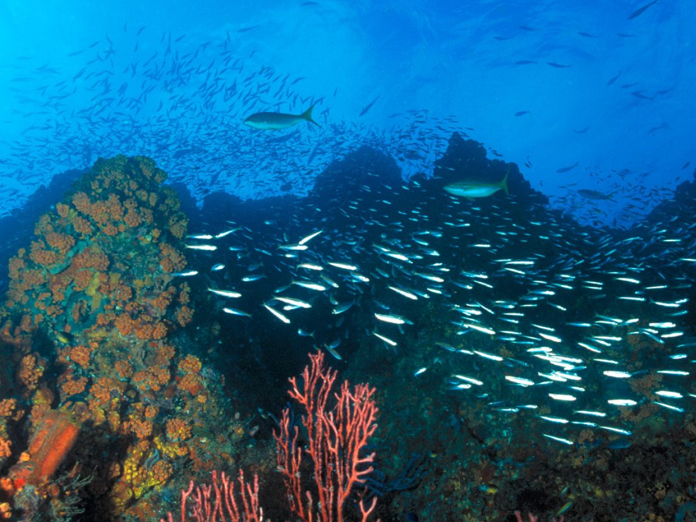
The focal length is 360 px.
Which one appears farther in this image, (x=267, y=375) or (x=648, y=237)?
(x=648, y=237)

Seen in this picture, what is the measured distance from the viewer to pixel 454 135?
1682 centimetres

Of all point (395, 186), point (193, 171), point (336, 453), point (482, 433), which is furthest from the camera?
point (193, 171)

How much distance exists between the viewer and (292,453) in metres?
4.35

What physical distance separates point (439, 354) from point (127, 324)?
6.24 meters

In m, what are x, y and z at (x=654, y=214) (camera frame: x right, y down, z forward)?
(17.45, -2.62, 18.28)

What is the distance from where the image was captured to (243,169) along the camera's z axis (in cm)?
2188

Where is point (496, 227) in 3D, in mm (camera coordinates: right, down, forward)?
(5294, -1181, 12032)

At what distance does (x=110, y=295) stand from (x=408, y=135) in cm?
1230

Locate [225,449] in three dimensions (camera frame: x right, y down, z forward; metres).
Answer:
(-2.12, 3.37, 6.61)

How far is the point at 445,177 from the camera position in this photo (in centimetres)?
1582

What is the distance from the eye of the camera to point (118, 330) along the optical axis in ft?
23.8

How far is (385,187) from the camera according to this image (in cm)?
1488

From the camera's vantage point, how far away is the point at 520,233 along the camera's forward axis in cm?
1142

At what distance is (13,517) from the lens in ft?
15.8

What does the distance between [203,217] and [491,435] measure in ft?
49.6

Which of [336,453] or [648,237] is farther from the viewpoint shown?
[648,237]

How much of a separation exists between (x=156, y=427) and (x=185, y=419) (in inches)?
17.1

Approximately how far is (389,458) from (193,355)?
4.16 m

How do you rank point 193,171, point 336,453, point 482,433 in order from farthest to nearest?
point 193,171, point 482,433, point 336,453

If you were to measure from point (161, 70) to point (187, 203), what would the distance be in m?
8.99

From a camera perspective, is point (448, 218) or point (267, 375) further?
point (448, 218)

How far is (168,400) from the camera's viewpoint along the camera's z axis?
22.5ft
